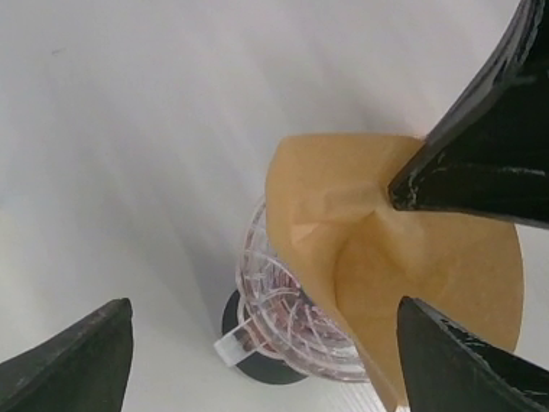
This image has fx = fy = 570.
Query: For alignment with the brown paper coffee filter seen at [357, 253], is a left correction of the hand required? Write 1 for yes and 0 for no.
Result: 0
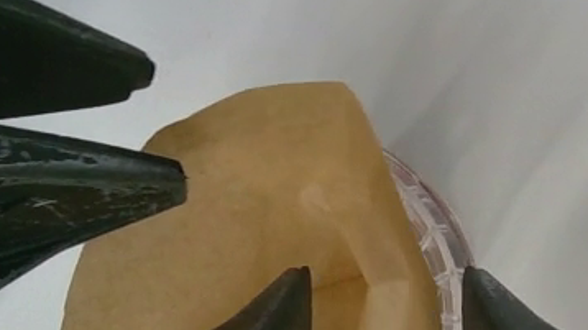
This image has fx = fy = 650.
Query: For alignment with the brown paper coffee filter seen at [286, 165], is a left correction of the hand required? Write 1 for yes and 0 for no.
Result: 1
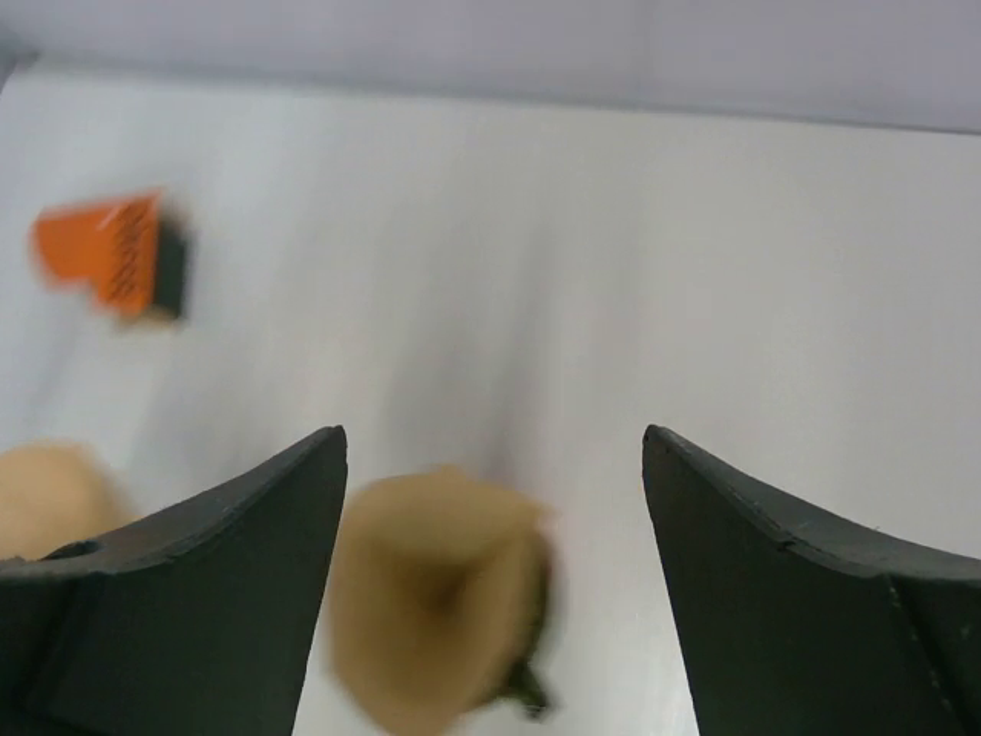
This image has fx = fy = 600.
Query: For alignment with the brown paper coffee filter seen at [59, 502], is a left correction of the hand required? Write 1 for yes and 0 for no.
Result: 1
